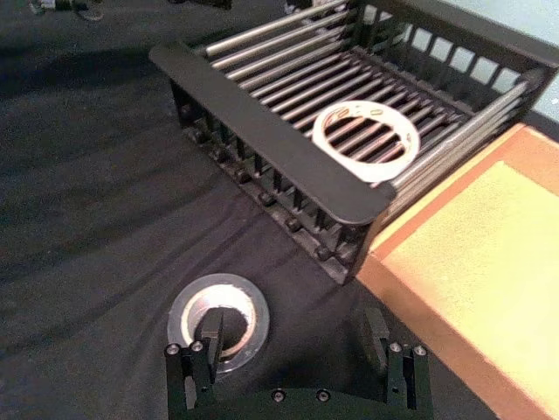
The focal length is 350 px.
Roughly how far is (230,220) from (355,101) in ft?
0.622

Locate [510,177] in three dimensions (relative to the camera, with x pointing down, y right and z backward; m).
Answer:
(-0.035, 0.210, -0.312)

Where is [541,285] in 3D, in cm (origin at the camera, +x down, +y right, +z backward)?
(5.1, 18.9, -24.7)

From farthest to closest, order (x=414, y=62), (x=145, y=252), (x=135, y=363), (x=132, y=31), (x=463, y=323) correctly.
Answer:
(x=132, y=31) → (x=414, y=62) → (x=145, y=252) → (x=463, y=323) → (x=135, y=363)

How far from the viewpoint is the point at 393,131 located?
1.062ft

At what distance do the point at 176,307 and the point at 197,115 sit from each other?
183mm

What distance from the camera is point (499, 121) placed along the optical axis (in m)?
0.284

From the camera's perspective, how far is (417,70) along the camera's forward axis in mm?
379

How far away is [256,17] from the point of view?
0.490 m

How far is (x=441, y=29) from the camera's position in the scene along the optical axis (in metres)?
0.318

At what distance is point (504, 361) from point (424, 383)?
10.9 cm

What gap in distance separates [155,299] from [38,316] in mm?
75

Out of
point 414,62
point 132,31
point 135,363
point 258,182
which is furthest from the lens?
point 132,31

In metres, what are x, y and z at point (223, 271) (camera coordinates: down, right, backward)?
(0.040, -0.042, -0.247)

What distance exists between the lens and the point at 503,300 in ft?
0.785

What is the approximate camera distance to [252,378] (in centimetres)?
20.5

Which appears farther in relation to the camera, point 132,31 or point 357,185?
point 132,31

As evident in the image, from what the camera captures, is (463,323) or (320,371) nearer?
(320,371)

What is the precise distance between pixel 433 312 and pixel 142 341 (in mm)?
178

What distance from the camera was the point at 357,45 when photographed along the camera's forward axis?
40.9 centimetres

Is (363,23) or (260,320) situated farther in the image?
(363,23)

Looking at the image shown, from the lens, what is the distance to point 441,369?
0.211 meters

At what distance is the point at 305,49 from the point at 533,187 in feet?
0.852
